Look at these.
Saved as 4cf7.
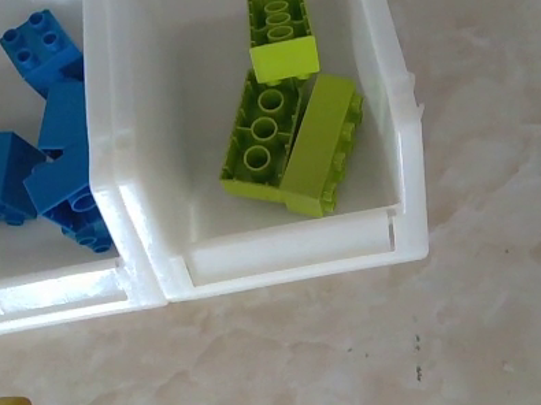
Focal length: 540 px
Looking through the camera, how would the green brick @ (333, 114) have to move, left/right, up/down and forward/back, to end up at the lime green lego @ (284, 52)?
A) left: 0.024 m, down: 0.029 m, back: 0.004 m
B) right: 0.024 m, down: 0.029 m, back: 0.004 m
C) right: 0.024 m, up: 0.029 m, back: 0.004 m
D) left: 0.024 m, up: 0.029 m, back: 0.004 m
D)

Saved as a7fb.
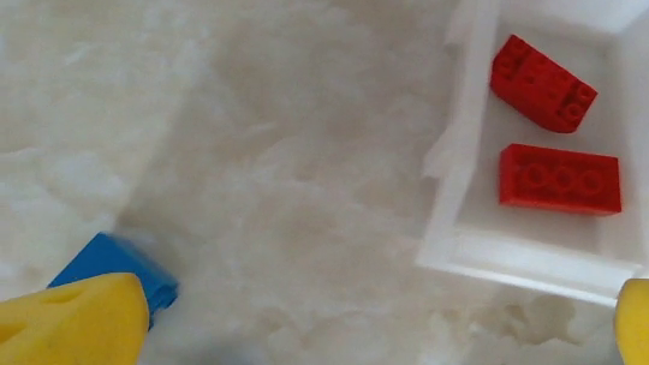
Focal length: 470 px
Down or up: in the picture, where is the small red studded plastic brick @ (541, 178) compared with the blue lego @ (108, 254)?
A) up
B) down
A)

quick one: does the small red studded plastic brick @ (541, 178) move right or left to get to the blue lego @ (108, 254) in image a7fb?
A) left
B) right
A)

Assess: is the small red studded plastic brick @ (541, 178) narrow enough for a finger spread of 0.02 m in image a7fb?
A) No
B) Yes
A)

